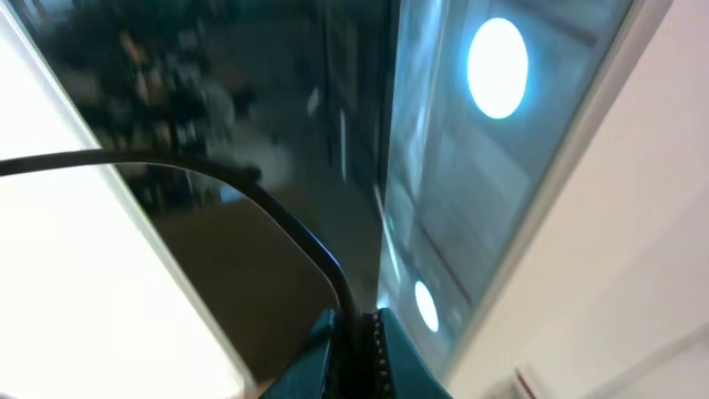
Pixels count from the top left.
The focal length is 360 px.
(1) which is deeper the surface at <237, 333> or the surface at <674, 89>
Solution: the surface at <237, 333>
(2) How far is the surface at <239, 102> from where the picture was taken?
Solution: about 99.1 inches
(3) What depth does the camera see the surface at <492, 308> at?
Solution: about 61.0 inches
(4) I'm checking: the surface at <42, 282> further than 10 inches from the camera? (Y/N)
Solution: Y
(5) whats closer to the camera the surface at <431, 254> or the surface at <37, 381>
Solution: the surface at <37, 381>
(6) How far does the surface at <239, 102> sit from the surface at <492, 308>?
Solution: about 81.1 inches
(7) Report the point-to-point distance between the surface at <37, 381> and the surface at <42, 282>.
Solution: about 12.1 inches
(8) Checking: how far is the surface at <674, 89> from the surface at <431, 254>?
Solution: about 104.1 inches
